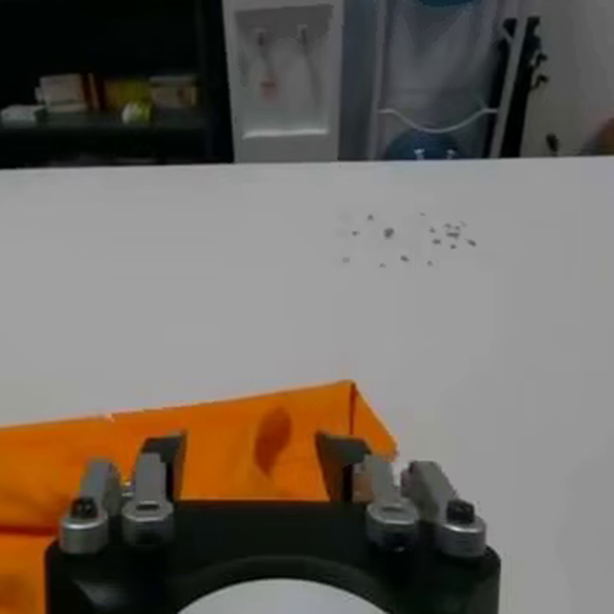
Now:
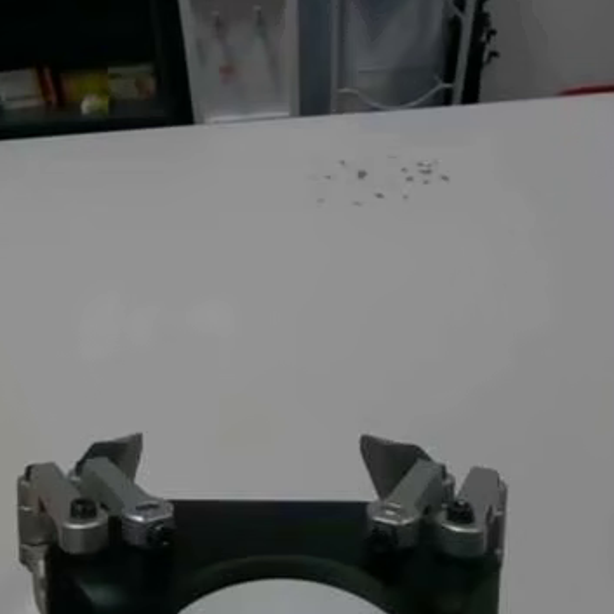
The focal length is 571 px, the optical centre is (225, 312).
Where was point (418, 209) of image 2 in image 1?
[441, 277]
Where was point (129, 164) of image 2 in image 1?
[162, 204]
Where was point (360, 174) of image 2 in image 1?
[387, 233]
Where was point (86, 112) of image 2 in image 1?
[126, 120]
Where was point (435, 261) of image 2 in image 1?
[453, 338]
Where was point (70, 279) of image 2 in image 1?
[97, 328]
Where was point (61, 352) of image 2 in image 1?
[83, 407]
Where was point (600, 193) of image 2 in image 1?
out of view
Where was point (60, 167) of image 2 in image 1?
[95, 203]
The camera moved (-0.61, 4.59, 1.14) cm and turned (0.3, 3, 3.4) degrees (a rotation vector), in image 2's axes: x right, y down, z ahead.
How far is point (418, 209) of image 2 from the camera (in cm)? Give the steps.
In image 1: (441, 277)
Lens distortion: small
Corrected for the turn = (441, 277) rotated by (-0.3, -3, -3.4) degrees = (405, 269)
Shift in y = 269 - 209 = 60 px
Pixels from centre = 269 - 312 = -43 px
Depth = (focal length * move down - pixels from centre * move ahead) / shift = (571 * 4.59 - (-43) * 1.14) / 60 = (2620.89 - (-49.02)) / 60 = 2669.91 / 60 = 44.5 cm
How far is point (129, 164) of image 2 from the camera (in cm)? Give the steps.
In image 1: (162, 204)
Lens distortion: small
Corrected for the turn = (162, 204) rotated by (-0.3, -3, -3.4) degrees = (125, 211)
Shift in y = 211 - 164 = 47 px
Pixels from centre = 211 - 312 = -101 px
Depth = (focal length * move down - pixels from centre * move ahead) / shift = (571 * 4.59 - (-101) * 1.14) / 47 = (2620.89 - (-115.14)) / 47 = 2736.03 / 47 = 58.2 cm
